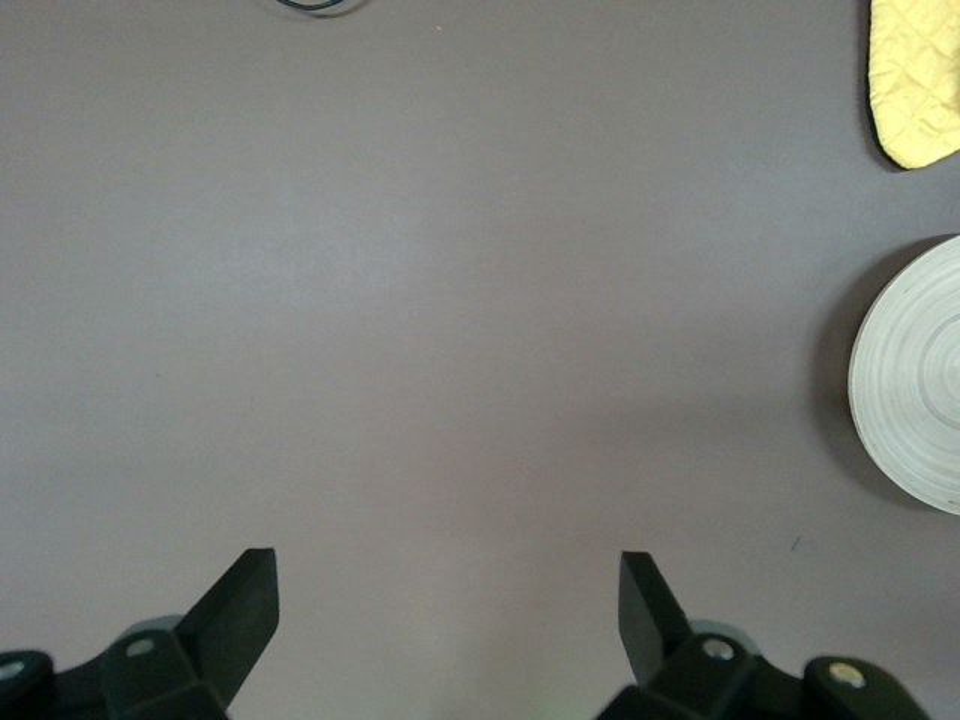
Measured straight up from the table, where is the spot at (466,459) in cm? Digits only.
0.0
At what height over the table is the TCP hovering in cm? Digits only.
48.2
